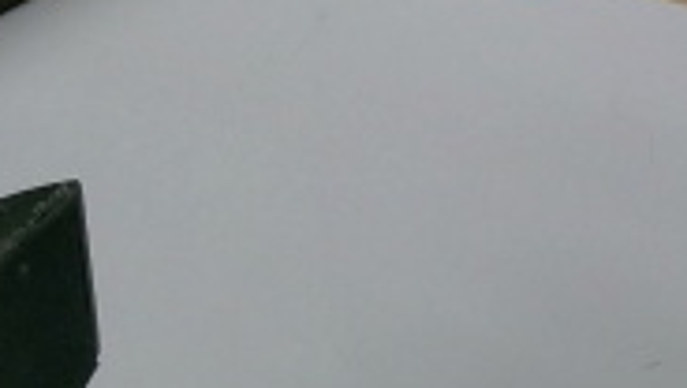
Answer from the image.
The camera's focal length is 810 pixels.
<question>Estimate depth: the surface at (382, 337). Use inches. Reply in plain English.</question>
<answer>Looking through the camera, the surface at (382, 337) is about 10.7 in away.</answer>
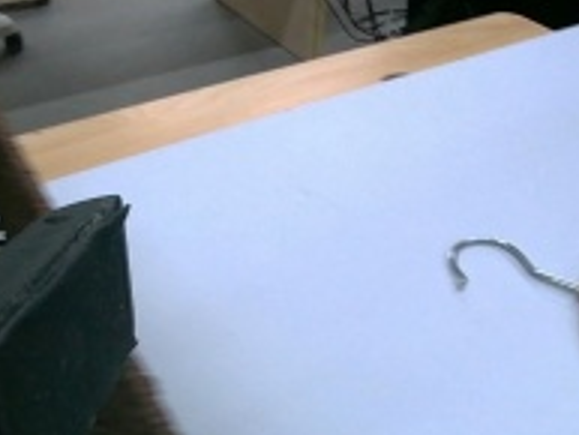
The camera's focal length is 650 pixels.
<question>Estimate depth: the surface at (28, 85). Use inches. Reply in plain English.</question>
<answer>Looking through the camera, the surface at (28, 85) is about 67.6 in away.</answer>
